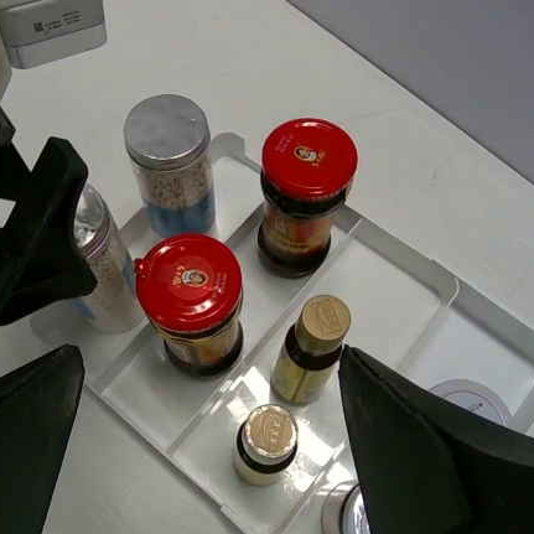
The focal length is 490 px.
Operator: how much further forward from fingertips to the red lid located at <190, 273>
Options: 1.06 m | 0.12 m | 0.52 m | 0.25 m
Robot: 0.12 m
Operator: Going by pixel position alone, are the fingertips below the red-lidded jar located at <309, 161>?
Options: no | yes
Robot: yes
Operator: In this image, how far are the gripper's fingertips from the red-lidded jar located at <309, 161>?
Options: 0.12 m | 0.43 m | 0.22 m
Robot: 0.22 m
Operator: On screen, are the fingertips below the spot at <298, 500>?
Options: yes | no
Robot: no
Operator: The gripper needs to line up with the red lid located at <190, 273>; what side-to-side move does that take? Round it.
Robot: Left 0.02 m.
